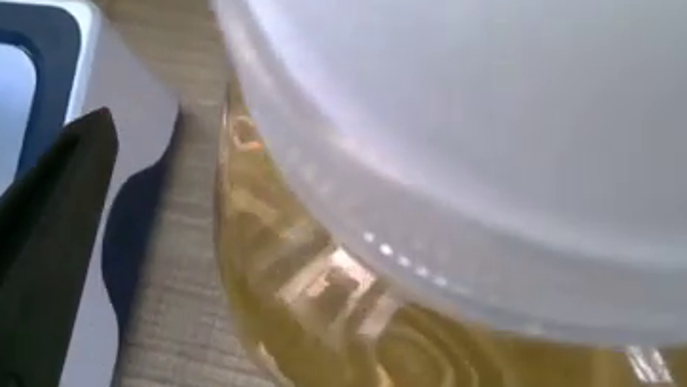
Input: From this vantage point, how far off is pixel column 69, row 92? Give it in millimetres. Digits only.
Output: 151
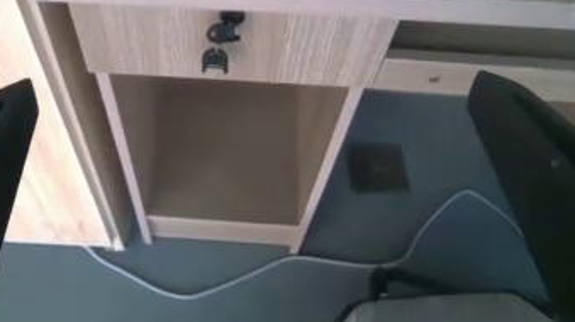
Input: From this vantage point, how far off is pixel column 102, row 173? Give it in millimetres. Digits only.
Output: 751
